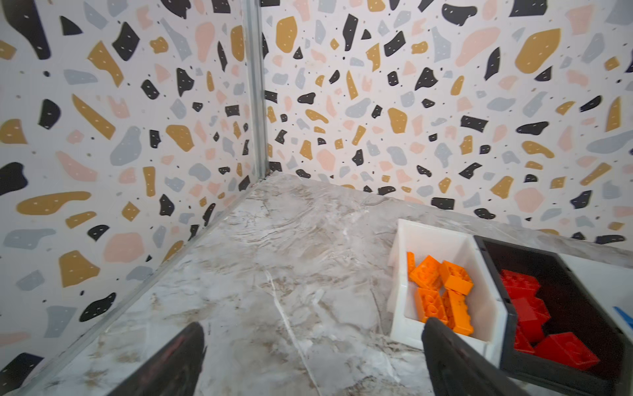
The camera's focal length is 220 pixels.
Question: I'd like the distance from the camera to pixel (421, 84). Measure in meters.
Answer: 0.484 meters.

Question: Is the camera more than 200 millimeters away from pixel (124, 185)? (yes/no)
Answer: Yes.

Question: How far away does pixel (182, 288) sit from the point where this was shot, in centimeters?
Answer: 35.0 centimeters.

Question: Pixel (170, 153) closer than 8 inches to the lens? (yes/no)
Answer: No.

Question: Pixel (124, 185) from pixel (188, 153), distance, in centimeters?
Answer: 13.0 centimeters.

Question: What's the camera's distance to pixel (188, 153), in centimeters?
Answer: 45.0 centimeters.

